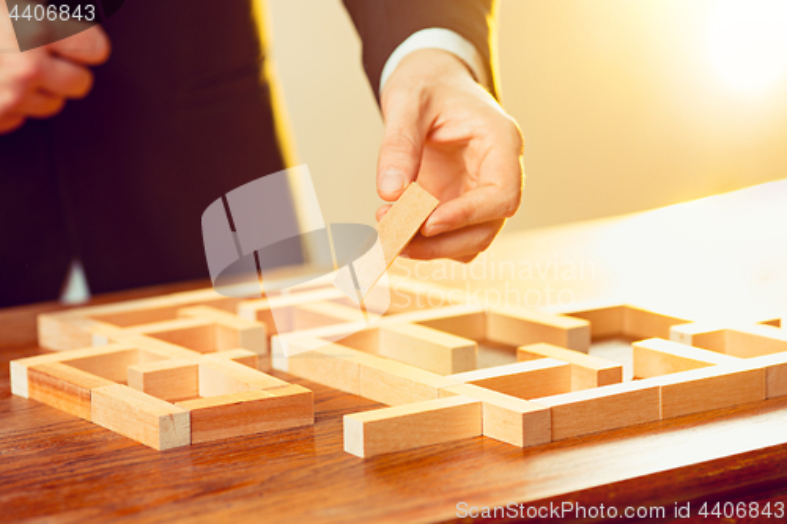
How wide must the gripper open to fit around the wooden block located at <413, 425>? Tell me briefly. The wooden block located at <413, 425>: about 2.1cm.
how big is the wooden block located at <413, 425> lengthwise
Tell me briefly. Approximately 6.8cm.
